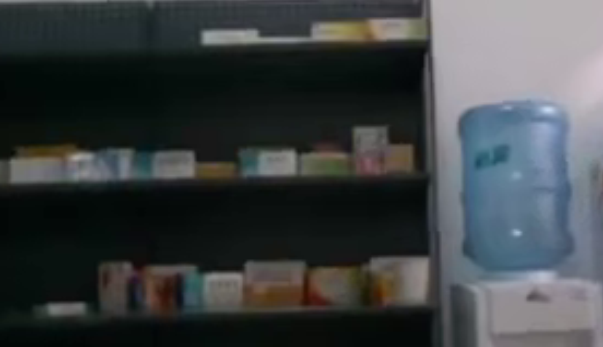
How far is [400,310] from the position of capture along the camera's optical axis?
1.647 meters

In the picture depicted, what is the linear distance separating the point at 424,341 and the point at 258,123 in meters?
0.738

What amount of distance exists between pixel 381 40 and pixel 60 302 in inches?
42.88

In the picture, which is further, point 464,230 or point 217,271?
point 217,271

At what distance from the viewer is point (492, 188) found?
64.64 inches

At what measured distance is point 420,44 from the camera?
1.761 metres

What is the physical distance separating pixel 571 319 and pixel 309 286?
2.192 feet

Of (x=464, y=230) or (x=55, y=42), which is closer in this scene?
(x=464, y=230)

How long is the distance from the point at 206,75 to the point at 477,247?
831 mm

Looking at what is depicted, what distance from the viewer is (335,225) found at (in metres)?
1.930

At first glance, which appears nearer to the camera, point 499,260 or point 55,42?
point 499,260

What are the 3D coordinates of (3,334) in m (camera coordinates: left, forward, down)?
(0.773, 1.967, 0.428)

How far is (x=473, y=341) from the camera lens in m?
1.560

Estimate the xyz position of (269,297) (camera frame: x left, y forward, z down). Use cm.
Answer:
(7.4, 183.7, 31.8)

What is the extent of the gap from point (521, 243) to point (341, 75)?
65.3 centimetres

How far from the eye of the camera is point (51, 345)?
6.418 feet

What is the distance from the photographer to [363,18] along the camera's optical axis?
2023 millimetres

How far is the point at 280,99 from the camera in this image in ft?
6.529

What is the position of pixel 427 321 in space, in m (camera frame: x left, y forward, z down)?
(-0.335, 1.854, 0.393)

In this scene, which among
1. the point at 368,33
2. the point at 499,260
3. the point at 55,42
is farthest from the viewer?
the point at 55,42

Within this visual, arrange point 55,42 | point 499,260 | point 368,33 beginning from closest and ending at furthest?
1. point 499,260
2. point 368,33
3. point 55,42

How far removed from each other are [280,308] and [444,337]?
1.380 ft

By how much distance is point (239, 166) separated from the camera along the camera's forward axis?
186.8 cm
